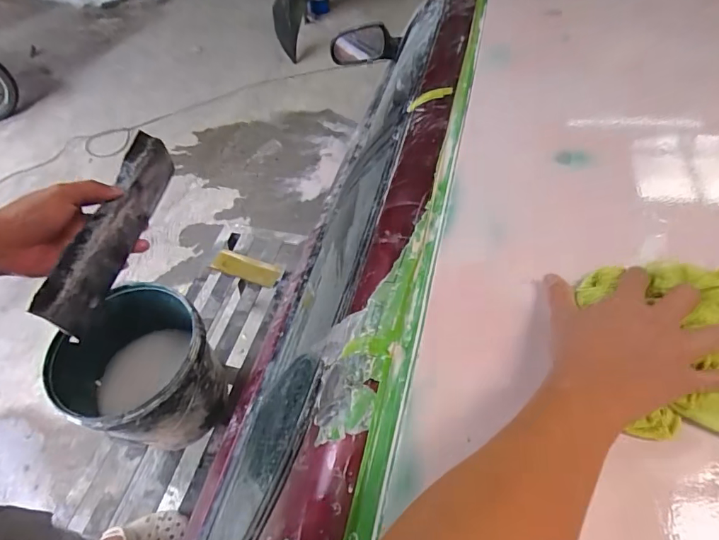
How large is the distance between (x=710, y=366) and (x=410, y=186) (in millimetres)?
350

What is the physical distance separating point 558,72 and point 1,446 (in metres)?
2.08

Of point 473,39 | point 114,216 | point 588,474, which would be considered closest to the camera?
point 588,474

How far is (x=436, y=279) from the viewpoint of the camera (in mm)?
487

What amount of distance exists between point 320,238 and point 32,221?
27.52 inches

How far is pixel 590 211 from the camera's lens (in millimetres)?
486

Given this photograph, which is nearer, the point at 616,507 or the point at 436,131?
the point at 616,507

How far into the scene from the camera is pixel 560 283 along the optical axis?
427 millimetres

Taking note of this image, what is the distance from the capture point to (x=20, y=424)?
1770 millimetres

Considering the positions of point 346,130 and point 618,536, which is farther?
point 346,130

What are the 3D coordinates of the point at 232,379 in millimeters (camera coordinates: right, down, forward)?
(-341, 295, 1254)

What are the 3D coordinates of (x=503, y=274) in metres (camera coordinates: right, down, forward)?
(0.150, 0.004, 0.475)

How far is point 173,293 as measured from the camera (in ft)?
3.38

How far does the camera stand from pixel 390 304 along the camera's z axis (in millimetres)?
466

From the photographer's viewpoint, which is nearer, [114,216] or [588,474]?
[588,474]

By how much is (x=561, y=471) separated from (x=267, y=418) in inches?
25.41

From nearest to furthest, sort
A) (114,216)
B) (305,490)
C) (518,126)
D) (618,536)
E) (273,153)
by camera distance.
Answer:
(618,536), (305,490), (114,216), (518,126), (273,153)

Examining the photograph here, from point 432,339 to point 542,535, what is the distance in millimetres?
219

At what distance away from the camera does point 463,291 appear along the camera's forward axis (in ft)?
1.54

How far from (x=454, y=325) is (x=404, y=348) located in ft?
0.18

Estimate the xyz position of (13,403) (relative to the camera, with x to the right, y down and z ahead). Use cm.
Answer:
(-135.8, 52.0, 184.4)

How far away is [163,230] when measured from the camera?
7.310 ft

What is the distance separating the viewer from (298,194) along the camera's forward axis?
243.2 centimetres
